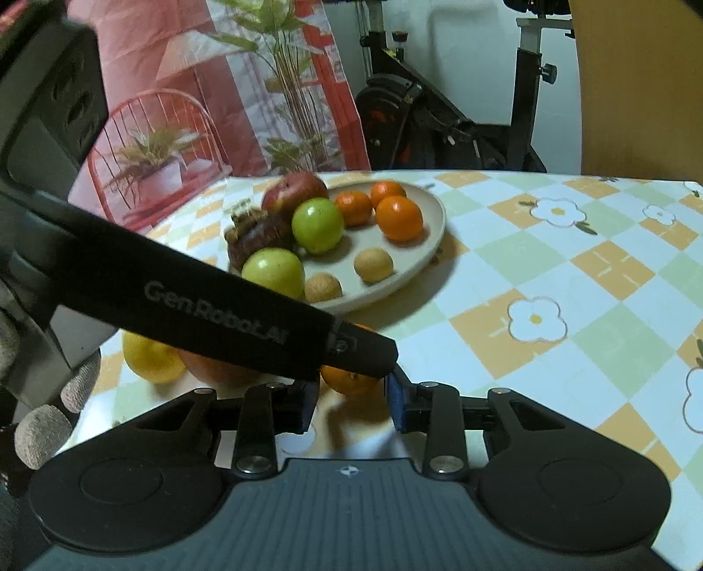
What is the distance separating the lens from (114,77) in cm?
55.5

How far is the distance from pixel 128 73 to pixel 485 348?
973mm

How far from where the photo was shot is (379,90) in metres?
0.966

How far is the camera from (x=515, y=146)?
724 millimetres

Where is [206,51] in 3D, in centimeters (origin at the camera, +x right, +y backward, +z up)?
(-39.1, -66.7, 65.7)

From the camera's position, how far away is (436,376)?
0.535 feet

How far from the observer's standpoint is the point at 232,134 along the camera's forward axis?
830 mm

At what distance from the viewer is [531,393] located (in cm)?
13.7

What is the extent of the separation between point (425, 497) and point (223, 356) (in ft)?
0.167

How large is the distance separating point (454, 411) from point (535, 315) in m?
0.127

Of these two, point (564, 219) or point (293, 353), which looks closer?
point (293, 353)

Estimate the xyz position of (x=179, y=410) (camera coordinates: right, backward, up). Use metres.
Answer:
(-0.045, -0.074, -0.032)

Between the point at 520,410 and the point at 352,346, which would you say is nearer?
the point at 520,410

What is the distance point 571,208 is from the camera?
243 mm

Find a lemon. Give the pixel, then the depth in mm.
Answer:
(150,358), 184 mm

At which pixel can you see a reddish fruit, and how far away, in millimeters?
(220,374), 154 millimeters

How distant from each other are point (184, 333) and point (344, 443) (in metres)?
0.112

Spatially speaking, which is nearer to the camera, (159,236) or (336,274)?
(336,274)

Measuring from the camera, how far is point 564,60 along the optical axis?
606 millimetres
